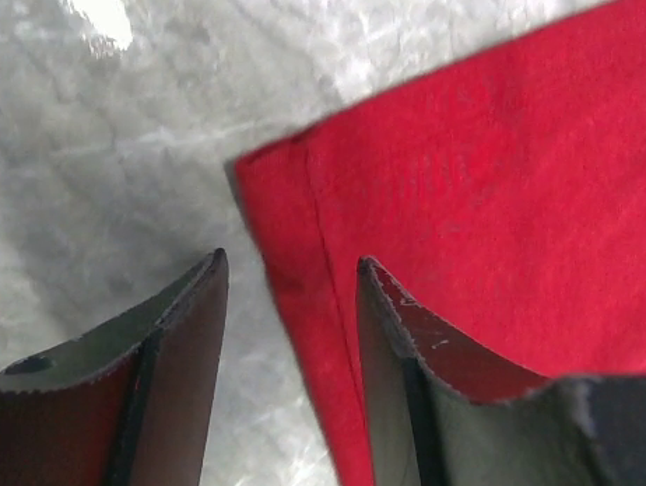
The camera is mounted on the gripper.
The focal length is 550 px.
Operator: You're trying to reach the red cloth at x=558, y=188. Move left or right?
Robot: Relative to the end effector, the red cloth at x=558, y=188 falls on the right.
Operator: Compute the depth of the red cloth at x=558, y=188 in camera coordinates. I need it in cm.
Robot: The distance between the lens and the red cloth at x=558, y=188 is 21.6 centimeters.
